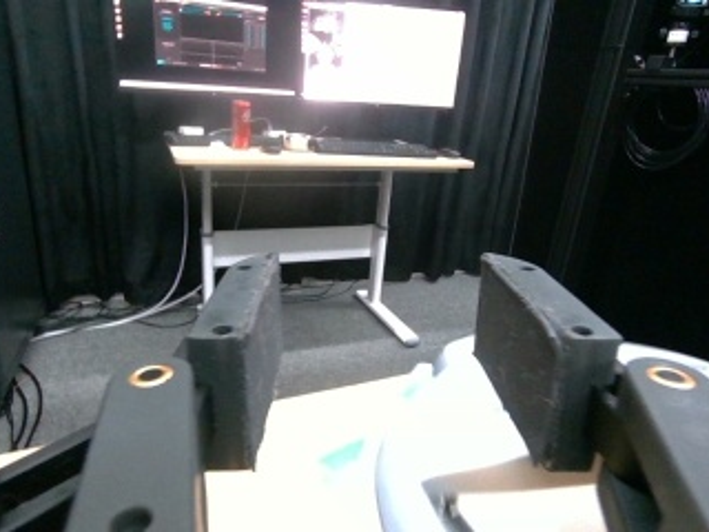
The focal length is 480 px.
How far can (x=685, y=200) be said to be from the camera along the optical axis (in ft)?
4.383

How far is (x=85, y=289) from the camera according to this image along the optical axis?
6.327 ft

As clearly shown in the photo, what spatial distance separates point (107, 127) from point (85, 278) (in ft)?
2.032

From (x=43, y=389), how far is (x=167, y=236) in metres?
0.723

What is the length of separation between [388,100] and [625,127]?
814 mm

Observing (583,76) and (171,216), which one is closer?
(583,76)

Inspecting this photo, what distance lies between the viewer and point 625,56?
4.541ft

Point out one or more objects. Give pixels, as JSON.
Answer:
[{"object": "pale bin curve", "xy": [484, 442]}]

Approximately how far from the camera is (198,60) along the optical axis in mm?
1586

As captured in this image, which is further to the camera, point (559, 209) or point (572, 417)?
point (559, 209)

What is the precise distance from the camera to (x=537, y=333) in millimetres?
80

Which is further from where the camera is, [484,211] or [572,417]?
[484,211]

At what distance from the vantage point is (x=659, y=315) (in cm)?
140.5

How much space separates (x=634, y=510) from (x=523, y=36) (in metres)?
2.639

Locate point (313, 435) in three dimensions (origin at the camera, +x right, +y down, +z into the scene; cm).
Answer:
(-4.4, 17.7, 50.0)

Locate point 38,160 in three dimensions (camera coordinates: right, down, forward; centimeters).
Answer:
(-113.7, -37.9, 167.3)

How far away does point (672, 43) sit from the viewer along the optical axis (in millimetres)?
1328

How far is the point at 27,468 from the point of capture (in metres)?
0.061
